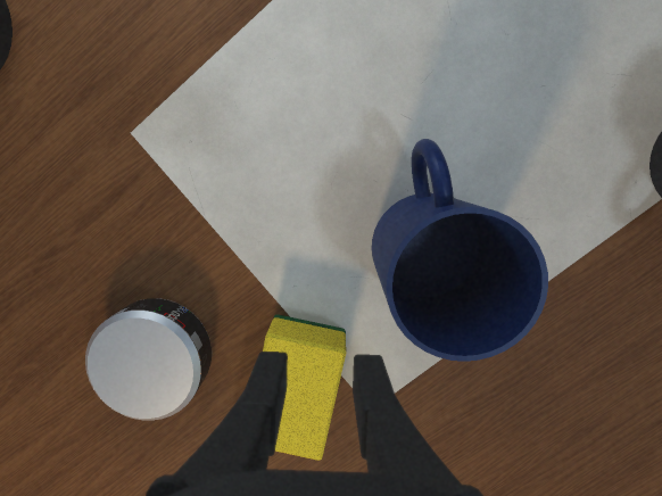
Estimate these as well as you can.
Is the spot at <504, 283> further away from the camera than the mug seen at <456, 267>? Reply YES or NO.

NO

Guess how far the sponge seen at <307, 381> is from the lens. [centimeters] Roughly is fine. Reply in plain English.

In camera coordinates, the sponge seen at <307, 381> has a depth of 29 centimeters.

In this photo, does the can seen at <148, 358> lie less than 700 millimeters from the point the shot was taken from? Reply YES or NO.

YES

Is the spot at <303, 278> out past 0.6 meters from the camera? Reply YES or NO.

NO

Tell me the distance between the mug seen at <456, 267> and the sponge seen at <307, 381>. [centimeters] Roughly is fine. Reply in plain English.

The real-world distance between the mug seen at <456, 267> and the sponge seen at <307, 381> is approximately 13 centimeters.

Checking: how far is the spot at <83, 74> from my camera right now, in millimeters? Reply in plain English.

Along the camera's viewing axis, the spot at <83, 74> is 292 millimeters out.

